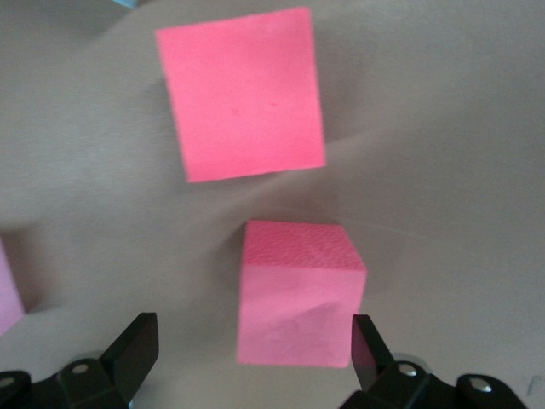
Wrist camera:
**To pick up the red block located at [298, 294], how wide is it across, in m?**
0.059 m.

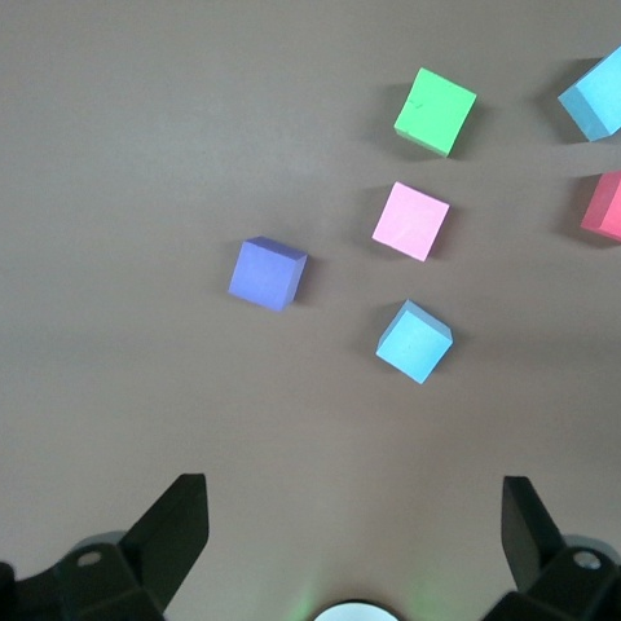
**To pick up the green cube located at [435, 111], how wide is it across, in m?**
0.058 m.

